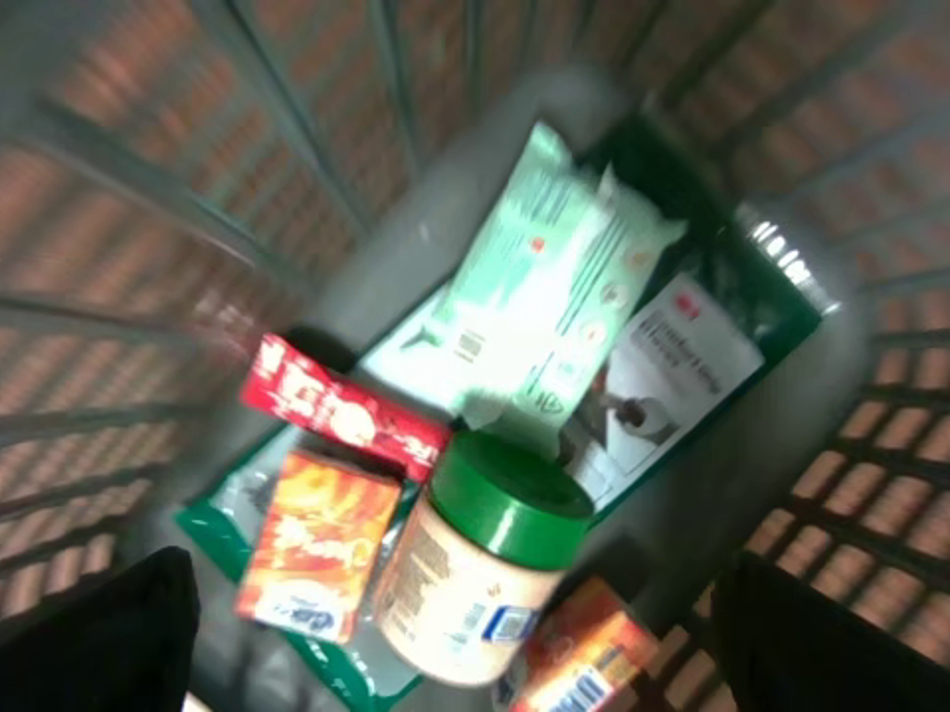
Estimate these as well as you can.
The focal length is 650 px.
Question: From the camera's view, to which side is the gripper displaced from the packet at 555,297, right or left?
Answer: left

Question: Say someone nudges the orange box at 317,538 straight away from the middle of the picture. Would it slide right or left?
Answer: left

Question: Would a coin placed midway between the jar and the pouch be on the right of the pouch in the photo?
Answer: no

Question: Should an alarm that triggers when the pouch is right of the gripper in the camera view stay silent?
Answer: no

